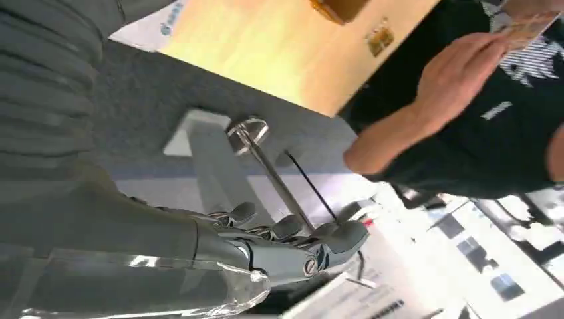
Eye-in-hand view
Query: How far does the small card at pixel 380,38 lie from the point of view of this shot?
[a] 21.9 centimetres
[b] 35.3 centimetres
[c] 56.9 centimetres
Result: c
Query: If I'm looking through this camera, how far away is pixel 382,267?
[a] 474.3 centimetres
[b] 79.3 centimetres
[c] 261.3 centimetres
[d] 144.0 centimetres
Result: a
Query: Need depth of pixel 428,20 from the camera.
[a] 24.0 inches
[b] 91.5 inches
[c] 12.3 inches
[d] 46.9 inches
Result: a
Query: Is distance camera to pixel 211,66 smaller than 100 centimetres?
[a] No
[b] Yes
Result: b
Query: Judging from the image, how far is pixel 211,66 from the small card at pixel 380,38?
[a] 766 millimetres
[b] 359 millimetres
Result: b
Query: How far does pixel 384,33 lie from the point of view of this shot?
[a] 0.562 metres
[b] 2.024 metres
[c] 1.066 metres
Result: a
